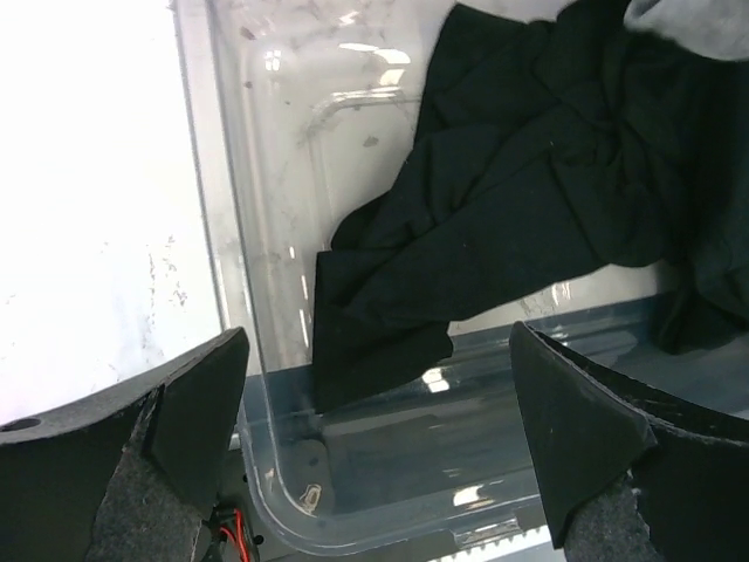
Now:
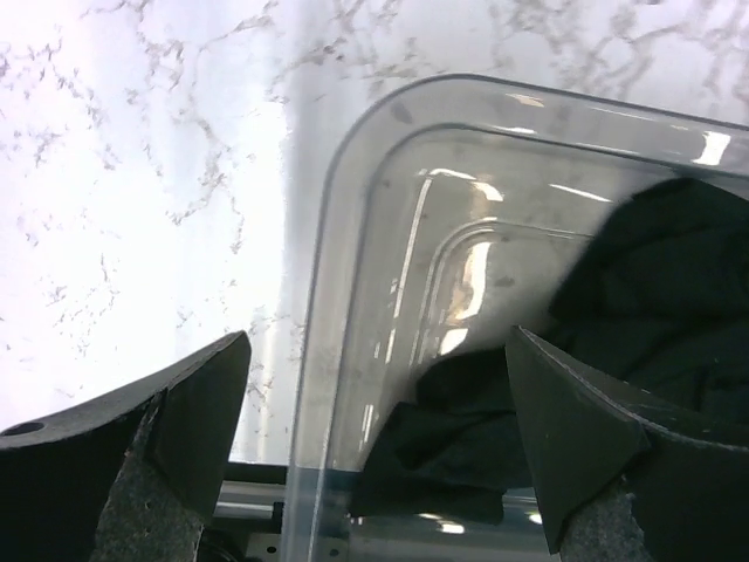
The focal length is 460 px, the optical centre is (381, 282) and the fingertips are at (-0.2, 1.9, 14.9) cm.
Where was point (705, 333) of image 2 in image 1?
[530, 122]
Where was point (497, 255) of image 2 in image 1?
[356, 122]
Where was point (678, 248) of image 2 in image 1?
[482, 72]
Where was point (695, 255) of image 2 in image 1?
[496, 74]
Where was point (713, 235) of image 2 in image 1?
[501, 55]
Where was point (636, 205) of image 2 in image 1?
[439, 52]
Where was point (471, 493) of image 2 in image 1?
[415, 330]
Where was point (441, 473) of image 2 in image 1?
[377, 311]
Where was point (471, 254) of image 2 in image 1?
[335, 125]
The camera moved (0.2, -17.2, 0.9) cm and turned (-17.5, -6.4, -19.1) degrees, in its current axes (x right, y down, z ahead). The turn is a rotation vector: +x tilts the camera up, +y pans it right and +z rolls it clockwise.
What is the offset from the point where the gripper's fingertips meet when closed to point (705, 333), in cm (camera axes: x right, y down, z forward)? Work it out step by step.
Match in image 1: (530, 122)
Lens distortion: small
Without the rotation = (530, 122) rotated by (17.5, 6.4, 19.1) degrees = (699, 13)
Shift in y = 13 − 333 = -320 px
Pixels from centre = 13 − 282 = -269 px
Depth = (focal length × move down − pixels from centre × move ahead) / shift = (460 × (-17.2) − (-269) × 0.9) / (-320) = (-7912 − (-242.1)) / (-320) = -7669.9 / (-320) = 24.0 cm
Right of the camera ≈ 17.2 cm
Down from the camera ≈ 2.7 cm
From the fingertips = (right, down, depth) − fingertips = (17.2, 2.7, 24.0) − (-0.2, 1.9, 14.9) = (17.4, 0.8, 9.1) cm
If I closed now, would that point be between the fingertips? no
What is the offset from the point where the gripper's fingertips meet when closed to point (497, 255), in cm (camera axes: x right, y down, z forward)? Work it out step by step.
Match in image 1: (356, 122)
Lens distortion: small
Without the rotation = (356, 122) rotated by (17.5, 6.4, 19.1) degrees = (497, -50)
Shift in y = -50 − 255 = -305 px
Pixels from centre = -50 − 282 = -332 px
Depth = (focal length × move down − pixels from centre × move ahead) / shift = (460 × (-17.2) − (-332) × 0.9) / (-305) = (-7912 − (-298.8)) / (-305) = -7613.2 / (-305) = 25.0 cm
Right of the camera = (x − centre x) × depth / focal length = (497 − 381) × 25.0 / 460 = 6.3 cm
Down from the camera = (y − centre y) × depth / focal length = (255 − 282) × 25.0 / 460 = -1.5 cm
From the fingertips = (right, down, depth) − fingertips = (6.3, -1.5, 25.0) − (-0.2, 1.9, 14.9) = (6.5, -3.4, 10.1) cm
If I closed now, would that point be between the fingertips? no
